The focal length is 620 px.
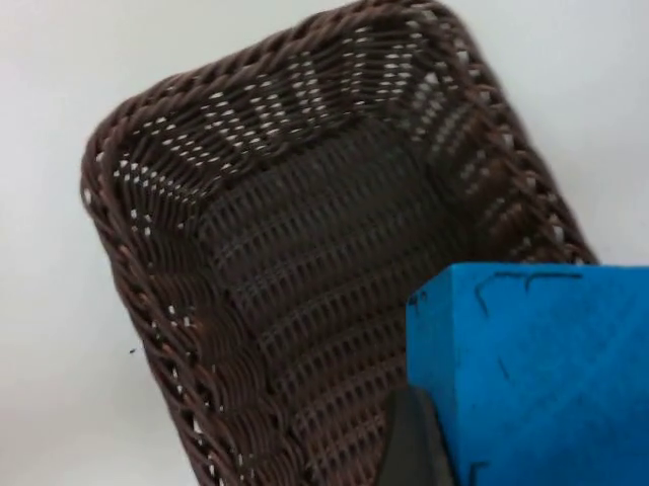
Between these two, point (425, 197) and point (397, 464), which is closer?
point (397, 464)

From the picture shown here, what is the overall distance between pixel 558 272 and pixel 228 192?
0.816 ft

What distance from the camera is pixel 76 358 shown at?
1.055ft

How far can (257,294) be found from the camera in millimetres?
317

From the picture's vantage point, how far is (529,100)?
0.346 m

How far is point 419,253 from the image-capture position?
12.51 inches

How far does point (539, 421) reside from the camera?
93mm

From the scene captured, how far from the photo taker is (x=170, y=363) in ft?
0.864

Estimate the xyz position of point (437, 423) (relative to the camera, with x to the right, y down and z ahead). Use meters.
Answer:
(0.018, 0.026, 0.099)

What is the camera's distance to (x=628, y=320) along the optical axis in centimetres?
9.6

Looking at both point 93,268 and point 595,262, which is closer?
point 595,262

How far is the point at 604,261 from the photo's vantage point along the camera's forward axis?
328 mm

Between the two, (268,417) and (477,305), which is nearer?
(477,305)

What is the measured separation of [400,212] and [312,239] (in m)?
0.048

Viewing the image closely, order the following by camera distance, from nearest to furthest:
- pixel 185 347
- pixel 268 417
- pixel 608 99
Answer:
pixel 185 347 < pixel 268 417 < pixel 608 99

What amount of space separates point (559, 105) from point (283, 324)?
195mm

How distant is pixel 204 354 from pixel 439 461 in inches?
7.87

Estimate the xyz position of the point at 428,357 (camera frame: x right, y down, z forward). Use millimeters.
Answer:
(19, 18, 113)

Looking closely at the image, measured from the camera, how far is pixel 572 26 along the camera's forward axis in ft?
1.163

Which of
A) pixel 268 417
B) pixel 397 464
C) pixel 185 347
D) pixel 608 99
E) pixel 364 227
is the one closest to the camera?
pixel 397 464

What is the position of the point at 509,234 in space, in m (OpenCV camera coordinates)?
(0.087, -0.012, 0.290)

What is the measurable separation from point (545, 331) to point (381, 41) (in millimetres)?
233

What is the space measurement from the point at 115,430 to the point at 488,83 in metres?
0.247
